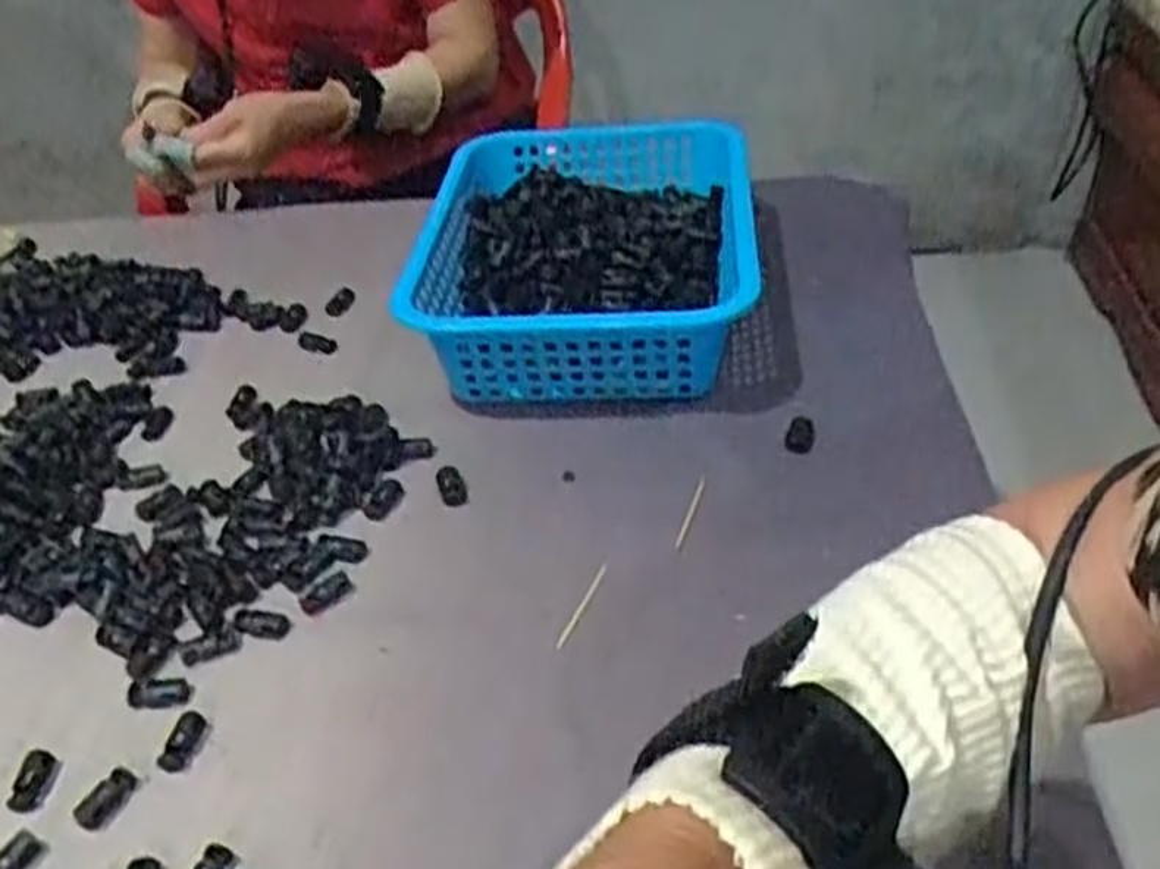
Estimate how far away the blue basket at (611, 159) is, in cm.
74.6
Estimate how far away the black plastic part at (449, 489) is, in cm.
62.2
